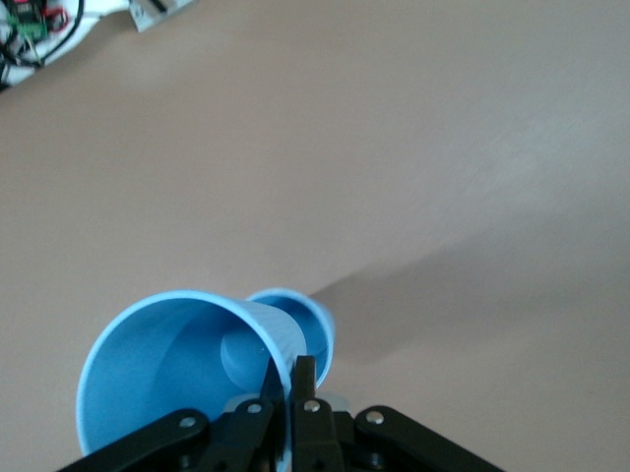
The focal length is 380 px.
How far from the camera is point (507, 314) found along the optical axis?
1.138 ft

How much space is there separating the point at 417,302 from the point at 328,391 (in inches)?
4.87

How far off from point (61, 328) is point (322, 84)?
40.6 cm

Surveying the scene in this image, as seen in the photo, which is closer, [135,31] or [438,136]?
[438,136]

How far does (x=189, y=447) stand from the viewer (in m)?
0.10

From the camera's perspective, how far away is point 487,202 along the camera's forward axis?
360mm

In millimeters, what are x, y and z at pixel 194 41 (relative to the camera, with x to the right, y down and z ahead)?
(-143, -228, 440)

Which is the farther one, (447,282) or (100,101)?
(100,101)

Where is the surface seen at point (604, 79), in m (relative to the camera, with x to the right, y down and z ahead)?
(0.267, -0.147, 0.351)

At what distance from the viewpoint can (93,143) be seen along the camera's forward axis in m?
0.45

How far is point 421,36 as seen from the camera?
1.277 feet

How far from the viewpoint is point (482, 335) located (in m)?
0.35

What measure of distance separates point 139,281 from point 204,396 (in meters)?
0.27

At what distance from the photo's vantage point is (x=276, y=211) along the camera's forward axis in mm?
400

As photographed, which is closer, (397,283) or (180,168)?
(397,283)

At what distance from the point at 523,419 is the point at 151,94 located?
0.51 metres

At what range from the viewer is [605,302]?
332 mm

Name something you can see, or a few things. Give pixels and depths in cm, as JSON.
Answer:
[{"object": "held cup", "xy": [168, 374], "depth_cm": 18.4}]
